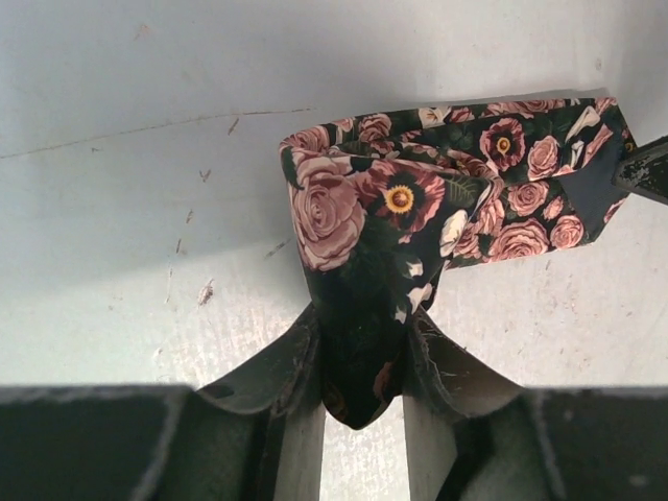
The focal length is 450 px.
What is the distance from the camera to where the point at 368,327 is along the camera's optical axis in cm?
11.1

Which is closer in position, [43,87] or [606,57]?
[43,87]

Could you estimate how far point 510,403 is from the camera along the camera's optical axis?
0.132 feet

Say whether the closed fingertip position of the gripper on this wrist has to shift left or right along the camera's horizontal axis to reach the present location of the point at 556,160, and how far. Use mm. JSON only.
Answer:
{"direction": "right", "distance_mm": 92}

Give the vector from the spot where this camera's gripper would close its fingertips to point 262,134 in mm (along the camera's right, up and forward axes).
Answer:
(-36, 59, 14)

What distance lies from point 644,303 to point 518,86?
7.31 inches

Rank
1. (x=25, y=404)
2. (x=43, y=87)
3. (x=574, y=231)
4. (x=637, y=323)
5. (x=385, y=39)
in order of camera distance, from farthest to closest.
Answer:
(x=637, y=323)
(x=574, y=231)
(x=385, y=39)
(x=43, y=87)
(x=25, y=404)

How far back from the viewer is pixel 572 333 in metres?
0.260

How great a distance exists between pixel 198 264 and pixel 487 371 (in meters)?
0.117

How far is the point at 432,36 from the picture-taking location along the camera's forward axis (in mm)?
175

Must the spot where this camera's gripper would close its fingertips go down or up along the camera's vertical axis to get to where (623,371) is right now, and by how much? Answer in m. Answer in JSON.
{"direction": "down", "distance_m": 0.066}

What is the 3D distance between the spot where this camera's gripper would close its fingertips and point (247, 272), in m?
0.052

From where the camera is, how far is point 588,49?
20.5cm

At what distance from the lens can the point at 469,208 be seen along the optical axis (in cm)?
10.7

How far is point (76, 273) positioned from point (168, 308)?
31mm

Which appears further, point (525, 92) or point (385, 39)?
point (525, 92)

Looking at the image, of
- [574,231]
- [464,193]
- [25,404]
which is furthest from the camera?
[574,231]

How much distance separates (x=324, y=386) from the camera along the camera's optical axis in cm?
11.7

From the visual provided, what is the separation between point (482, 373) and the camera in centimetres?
8.0

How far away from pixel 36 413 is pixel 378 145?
0.132 metres

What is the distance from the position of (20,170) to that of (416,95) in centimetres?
13.8

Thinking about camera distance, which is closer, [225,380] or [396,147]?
[225,380]

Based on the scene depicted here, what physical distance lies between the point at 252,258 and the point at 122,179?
5.1cm

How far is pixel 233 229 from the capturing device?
169 mm

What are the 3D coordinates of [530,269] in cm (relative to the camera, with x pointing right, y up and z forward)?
(10.5, -1.0, 23.1)

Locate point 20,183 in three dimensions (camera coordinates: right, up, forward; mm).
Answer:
(-93, 20, 142)

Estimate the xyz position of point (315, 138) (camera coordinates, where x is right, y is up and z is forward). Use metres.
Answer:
(-0.005, 0.034, 0.138)
